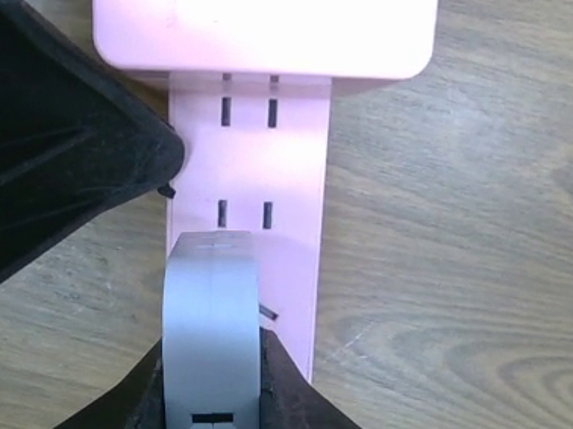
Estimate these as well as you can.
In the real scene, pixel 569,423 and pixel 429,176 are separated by 0.108 m, point to point.
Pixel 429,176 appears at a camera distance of 0.210 m.
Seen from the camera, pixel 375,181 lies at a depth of 0.208 m.
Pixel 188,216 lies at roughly 0.199 m from the camera.
